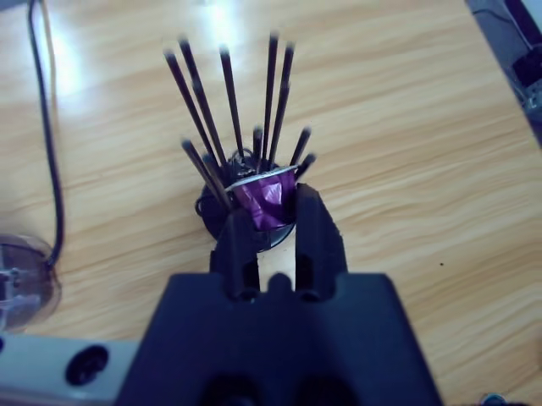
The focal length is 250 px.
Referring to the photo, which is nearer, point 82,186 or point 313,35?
point 82,186

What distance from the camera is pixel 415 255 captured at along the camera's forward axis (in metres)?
0.296

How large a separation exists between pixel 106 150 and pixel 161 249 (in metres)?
0.133

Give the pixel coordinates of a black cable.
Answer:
(47, 127)

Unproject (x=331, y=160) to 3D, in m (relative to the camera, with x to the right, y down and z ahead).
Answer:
(0.066, -0.067, 0.309)

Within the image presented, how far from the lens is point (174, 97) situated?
307 millimetres

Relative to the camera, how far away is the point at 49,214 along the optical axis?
273 mm

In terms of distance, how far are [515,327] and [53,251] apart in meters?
0.531

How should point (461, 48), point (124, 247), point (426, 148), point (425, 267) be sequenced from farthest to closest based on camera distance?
point (461, 48) > point (426, 148) > point (425, 267) > point (124, 247)

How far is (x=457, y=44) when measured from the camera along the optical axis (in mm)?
354

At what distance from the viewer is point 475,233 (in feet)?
1.005

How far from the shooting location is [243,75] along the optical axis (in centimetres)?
31.9

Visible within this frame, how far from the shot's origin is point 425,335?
281 mm

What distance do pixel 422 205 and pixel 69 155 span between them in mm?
421

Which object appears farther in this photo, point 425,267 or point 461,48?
point 461,48

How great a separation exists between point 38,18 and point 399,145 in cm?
50.3

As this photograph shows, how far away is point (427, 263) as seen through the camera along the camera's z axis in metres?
0.295

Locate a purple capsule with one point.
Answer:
(264,193)

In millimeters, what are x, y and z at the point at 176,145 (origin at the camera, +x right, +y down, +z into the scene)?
(-120, -82, 297)
